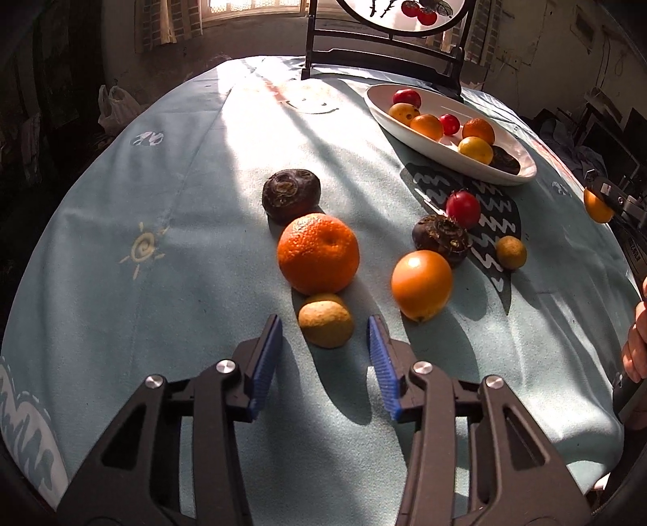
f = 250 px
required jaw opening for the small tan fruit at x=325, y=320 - 2.4 centimetres
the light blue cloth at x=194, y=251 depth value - 14.9 centimetres
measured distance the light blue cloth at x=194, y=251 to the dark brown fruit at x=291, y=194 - 7.6 centimetres
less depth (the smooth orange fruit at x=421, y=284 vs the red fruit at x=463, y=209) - the smooth orange fruit
